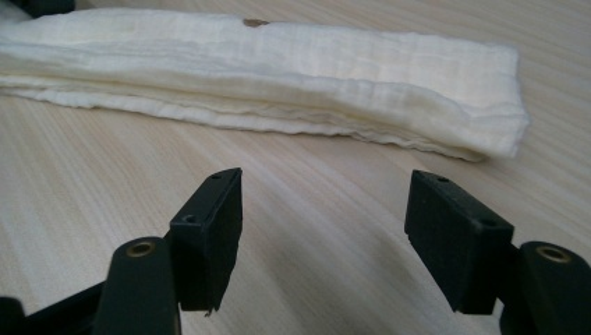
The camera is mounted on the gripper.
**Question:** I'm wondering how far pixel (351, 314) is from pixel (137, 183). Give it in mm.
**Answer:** 107 mm.

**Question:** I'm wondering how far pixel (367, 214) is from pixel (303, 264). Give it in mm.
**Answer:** 33 mm.

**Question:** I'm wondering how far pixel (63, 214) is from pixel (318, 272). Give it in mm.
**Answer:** 113 mm.

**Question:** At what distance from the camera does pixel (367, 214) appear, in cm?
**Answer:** 12.5 cm.

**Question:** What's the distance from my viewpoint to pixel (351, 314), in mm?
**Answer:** 106 mm.

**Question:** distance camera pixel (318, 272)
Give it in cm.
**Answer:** 11.4 cm.

